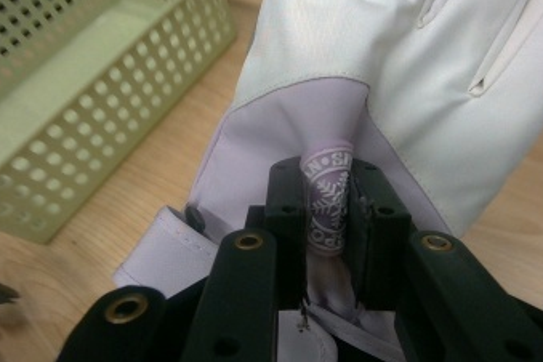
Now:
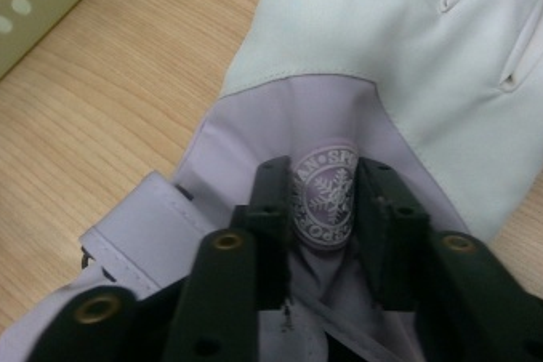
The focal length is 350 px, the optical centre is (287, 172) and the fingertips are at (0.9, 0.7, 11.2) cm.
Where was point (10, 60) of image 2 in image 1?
[108, 171]
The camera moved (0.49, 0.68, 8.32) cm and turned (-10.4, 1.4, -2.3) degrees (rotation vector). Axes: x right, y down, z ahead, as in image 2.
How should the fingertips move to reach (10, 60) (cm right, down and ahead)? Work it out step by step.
In image 1: (108, 171)
Lens distortion: small
Corrected for the turn = (108, 171) rotated by (10.4, -1.4, 2.3) degrees = (95, 99)
Disparity in x = 95 - 10 = 85 px
Pixels from centre = 95 - 287 = -192 px
Depth = (focal length * move right - pixels from centre * move ahead) / disparity = (350 * 0.49 - (-192) * 8.32) / 85 = (171.5 - (-1597.44)) / 85 = 1768.94 / 85 = 20.8 cm
Right of the camera ≈ -16.7 cm
Down from the camera ≈ -6.8 cm
From the fingertips = (right, down, depth) - fingertips = (-16.7, -6.8, 20.8) - (0.9, 0.7, 11.2) = (-17.6, -7.5, 9.6) cm
If I closed now, would that point be between the fingertips? no
